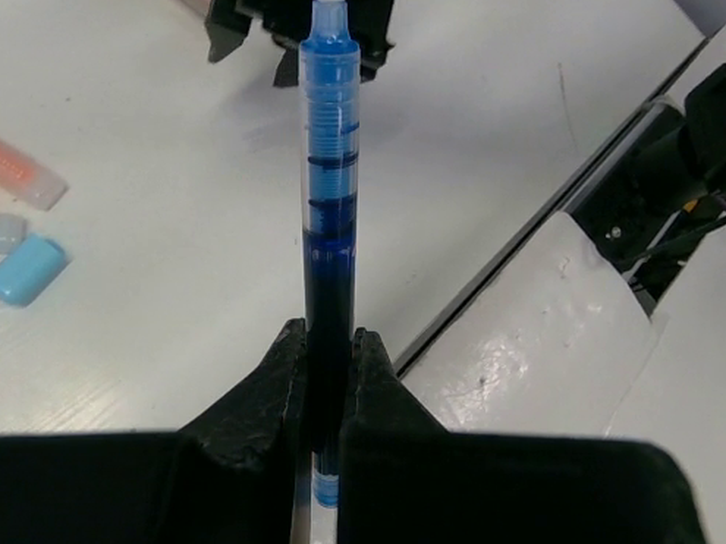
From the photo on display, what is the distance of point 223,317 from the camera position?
37.7 cm

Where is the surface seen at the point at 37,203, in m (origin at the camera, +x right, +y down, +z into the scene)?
(-0.202, -0.043, 0.353)

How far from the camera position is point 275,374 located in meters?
0.106

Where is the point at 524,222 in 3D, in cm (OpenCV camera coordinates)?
(13.6, -4.2, 48.5)

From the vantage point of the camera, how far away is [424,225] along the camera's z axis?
450 millimetres

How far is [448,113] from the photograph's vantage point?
0.488m

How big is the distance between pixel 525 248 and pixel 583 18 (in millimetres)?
279

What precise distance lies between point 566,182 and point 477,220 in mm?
110

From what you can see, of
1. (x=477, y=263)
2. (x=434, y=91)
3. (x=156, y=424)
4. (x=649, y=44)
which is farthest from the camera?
(x=649, y=44)

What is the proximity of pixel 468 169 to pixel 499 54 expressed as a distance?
0.129 meters

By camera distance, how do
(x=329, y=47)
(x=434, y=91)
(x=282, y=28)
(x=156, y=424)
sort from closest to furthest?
(x=329, y=47), (x=282, y=28), (x=156, y=424), (x=434, y=91)

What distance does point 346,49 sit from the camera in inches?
3.32

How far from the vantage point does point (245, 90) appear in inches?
16.84

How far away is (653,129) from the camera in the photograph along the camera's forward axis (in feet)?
1.816

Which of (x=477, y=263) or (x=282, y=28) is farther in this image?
(x=477, y=263)

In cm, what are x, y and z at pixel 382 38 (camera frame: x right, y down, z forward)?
(1.0, -11.7, 29.0)

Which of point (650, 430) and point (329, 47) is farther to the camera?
point (650, 430)

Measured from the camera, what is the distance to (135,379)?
1.145 feet

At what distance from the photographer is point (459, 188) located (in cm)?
47.1

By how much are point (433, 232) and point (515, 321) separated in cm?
9.5

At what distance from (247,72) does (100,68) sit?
102 millimetres

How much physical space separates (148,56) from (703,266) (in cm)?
52.0

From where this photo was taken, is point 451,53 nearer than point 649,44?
Yes
